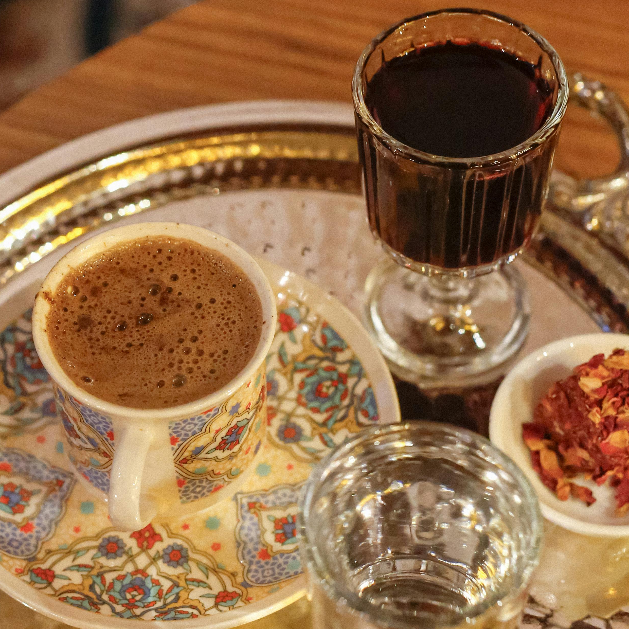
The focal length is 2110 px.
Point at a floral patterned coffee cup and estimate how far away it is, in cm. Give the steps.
Pixel: (170, 435)
Edges: (149, 222), (167, 514)
Size in pixels = sqrt((167 - 149)^2 + (514 - 222)^2) = 293 px
Actual size: about 7.4 cm
Depth = focal length * actual size / size in pixels = 2110 * 7.4 / 293 = 53.3 cm
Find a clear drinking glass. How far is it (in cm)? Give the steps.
Pixel: (457, 193)
Edges: (440, 386), (466, 9)
Size in pixels = sqrt((466 - 440)^2 + (386 - 9)^2) = 378 px
Actual size: about 10.0 cm
Depth = focal length * actual size / size in pixels = 2110 * 10.0 / 378 = 55.8 cm
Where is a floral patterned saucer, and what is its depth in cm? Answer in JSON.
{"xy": [72, 517], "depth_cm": 55.8}
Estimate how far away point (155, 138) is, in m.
0.620
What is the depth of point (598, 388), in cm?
53.6
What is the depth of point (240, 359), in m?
0.539
